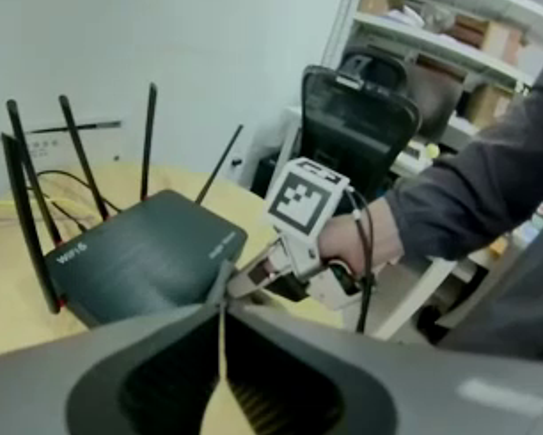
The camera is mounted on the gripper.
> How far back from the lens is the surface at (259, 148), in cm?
Somewhere near 111.7 cm.
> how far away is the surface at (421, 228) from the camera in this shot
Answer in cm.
Its depth is about 25.2 cm.
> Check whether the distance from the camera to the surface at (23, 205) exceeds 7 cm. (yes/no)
Yes
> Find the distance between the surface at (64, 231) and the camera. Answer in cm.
33.0 cm or so.
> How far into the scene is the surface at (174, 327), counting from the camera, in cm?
Maybe 8.7 cm.
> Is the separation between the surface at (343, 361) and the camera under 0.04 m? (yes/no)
No
